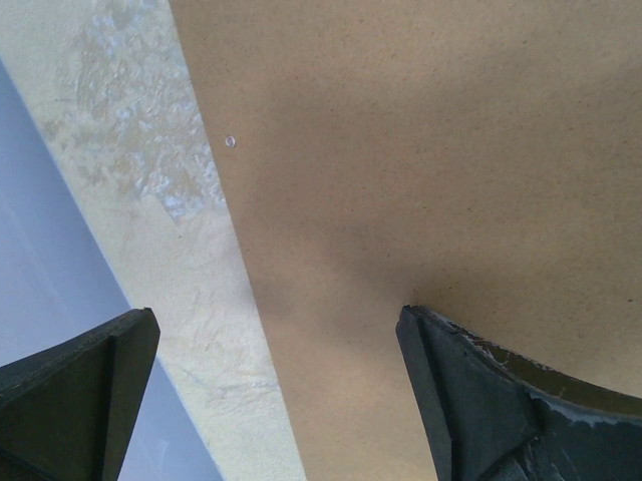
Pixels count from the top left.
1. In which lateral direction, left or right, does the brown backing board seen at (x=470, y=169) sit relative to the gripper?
right
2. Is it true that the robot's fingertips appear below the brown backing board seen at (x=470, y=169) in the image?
yes
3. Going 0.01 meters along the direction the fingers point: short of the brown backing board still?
yes
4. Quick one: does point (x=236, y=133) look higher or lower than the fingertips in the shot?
higher
